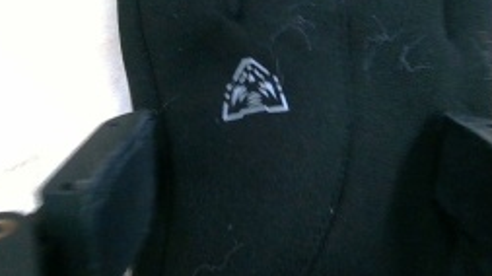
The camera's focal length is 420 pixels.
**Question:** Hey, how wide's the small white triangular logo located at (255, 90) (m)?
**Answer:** Close to 0.012 m.

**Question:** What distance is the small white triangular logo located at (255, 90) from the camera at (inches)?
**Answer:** It's about 3.6 in away.

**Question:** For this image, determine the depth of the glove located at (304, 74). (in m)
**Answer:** Its depth is about 0.093 m.

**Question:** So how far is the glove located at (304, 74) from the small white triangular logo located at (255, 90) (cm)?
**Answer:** roughly 1.1 cm

